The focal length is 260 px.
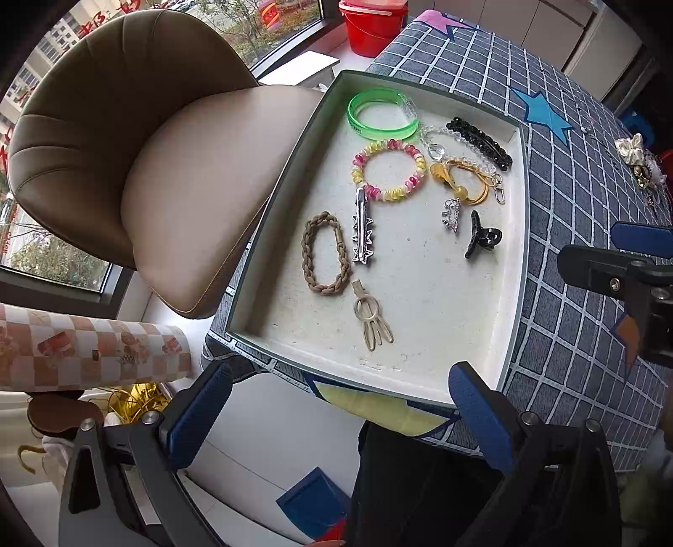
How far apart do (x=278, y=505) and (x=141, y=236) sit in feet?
3.121

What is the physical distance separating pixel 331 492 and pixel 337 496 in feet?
0.088

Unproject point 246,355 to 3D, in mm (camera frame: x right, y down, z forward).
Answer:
(-78, 58, 204)

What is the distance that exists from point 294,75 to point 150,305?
105.6 centimetres

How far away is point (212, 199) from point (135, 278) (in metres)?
0.644

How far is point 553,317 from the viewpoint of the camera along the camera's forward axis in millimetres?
192

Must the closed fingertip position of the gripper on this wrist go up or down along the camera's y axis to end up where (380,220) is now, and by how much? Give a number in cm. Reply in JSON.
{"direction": "up", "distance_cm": 9.1}

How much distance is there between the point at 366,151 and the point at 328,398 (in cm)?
22.0

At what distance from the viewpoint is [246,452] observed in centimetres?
72.3

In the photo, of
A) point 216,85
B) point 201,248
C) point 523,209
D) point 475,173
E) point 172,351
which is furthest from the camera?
point 172,351

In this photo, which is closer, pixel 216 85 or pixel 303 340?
pixel 303 340

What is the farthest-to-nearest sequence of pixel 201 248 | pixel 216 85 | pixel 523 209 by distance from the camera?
pixel 216 85
pixel 201 248
pixel 523 209

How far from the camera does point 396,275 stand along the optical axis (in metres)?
0.206

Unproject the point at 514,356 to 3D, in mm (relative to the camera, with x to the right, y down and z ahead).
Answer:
(159, 63, 191)

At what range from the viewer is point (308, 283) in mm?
208

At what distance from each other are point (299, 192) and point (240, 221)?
178 mm

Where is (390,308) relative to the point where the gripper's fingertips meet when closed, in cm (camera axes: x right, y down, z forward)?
(4.1, -1.8, 7.3)

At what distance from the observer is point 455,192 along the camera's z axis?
0.680 feet

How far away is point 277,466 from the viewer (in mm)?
710

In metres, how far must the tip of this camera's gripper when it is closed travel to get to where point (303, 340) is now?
0.080

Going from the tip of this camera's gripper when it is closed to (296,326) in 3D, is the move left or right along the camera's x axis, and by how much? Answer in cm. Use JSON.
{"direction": "left", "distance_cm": 3.5}

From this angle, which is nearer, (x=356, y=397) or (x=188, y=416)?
(x=188, y=416)

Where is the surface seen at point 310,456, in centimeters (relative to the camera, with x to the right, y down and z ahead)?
(-9.3, 54.8, 71.1)

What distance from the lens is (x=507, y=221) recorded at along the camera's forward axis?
0.687ft

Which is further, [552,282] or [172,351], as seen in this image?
[172,351]

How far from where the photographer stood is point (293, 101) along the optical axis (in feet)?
1.304

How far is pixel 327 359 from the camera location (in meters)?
0.201
